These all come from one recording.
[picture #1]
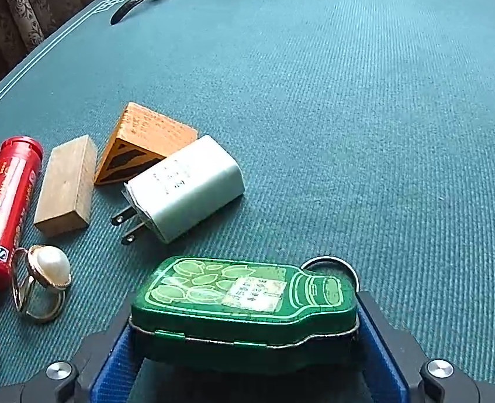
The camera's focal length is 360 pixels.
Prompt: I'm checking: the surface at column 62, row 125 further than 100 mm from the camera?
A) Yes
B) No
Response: A

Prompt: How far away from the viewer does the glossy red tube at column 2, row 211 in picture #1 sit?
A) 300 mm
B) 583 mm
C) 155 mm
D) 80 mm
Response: C

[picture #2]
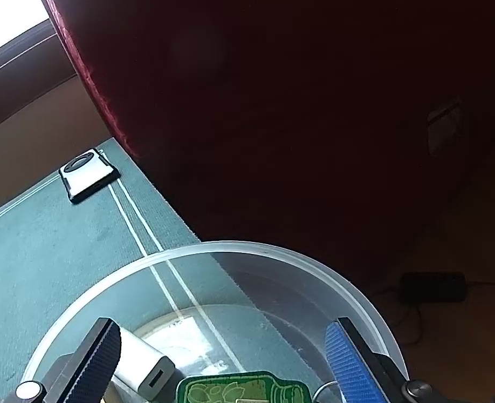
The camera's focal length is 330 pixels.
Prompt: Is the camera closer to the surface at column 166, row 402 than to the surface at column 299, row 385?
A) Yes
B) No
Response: B

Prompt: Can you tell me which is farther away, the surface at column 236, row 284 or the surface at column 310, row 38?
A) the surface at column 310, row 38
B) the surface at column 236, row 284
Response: A

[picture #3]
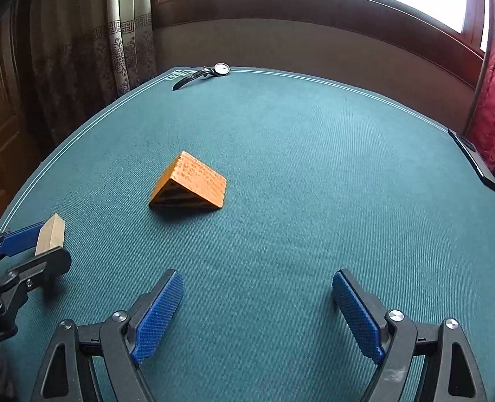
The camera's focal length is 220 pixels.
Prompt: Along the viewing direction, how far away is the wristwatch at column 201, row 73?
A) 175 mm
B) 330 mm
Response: B

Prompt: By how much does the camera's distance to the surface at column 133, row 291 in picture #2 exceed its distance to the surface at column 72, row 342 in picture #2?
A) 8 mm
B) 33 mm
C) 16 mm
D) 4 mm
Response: B

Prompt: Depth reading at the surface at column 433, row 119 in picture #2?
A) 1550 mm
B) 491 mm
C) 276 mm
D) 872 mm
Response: D

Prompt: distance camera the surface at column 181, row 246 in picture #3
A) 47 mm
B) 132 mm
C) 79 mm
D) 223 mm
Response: B

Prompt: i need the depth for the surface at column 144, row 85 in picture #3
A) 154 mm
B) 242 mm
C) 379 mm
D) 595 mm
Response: C

